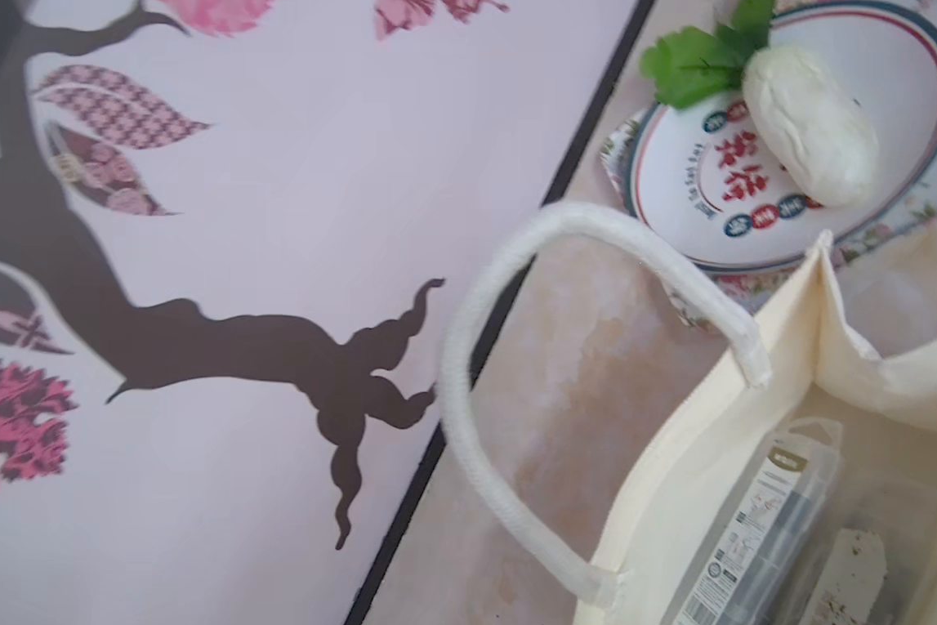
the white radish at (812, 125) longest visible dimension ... 12.3 cm
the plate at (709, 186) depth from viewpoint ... 41.1 cm
